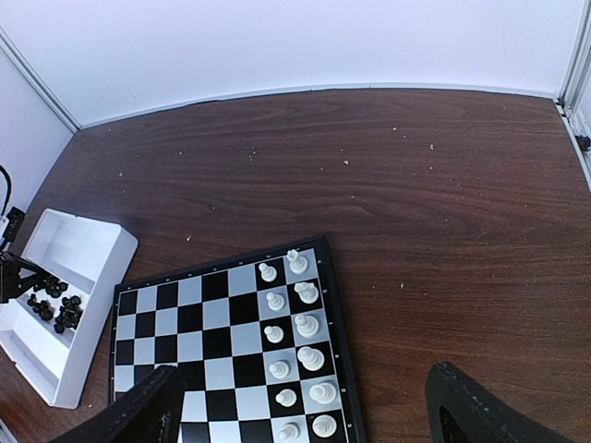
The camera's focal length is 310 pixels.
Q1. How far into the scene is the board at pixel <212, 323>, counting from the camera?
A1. 11.8 inches.

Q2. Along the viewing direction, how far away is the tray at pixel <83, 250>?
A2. 17.0 inches.

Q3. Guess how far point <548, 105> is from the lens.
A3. 14.1 inches.

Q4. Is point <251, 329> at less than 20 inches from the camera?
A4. Yes.

